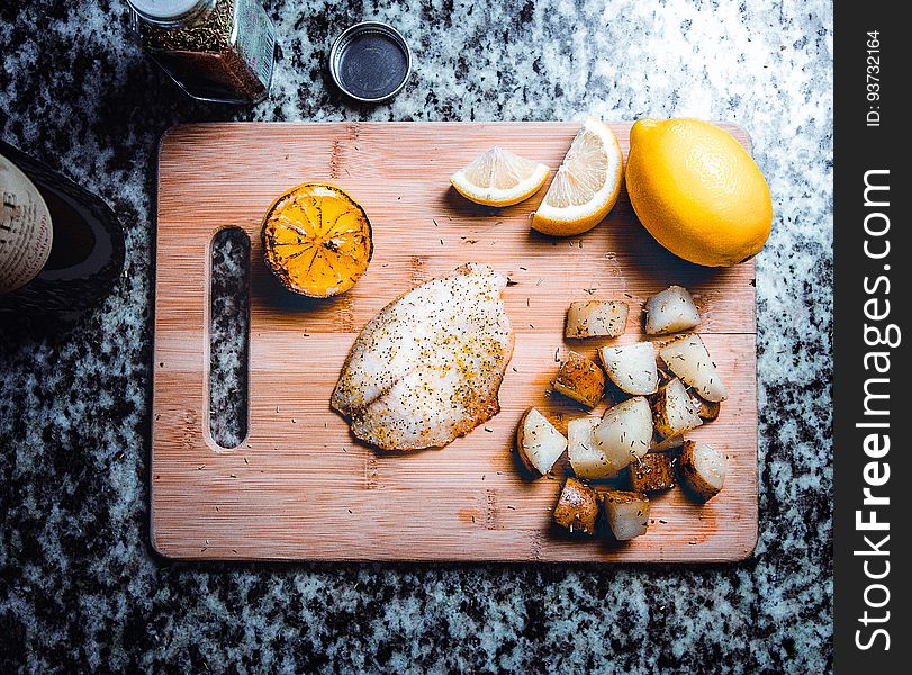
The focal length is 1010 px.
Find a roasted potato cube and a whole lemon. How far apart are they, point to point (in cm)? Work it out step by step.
Roasted potato cube: pixel (624, 432), depth ≈ 53.1 cm
Whole lemon: pixel (697, 191), depth ≈ 49.5 cm
Gap in the image plane ≈ 12.5 cm
Depth gap = 53.1 − 49.5 = 3.6 cm
Distance = √(gap in the image plane² + depth gap²) = √(12.5² + 3.6²) = 13.0 cm
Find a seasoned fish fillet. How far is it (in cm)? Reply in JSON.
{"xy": [429, 363], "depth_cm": 53.8}
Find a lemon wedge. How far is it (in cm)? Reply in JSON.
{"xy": [583, 183], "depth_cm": 53.2}
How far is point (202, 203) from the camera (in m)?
0.55
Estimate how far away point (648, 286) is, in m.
0.55
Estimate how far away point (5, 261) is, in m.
0.45
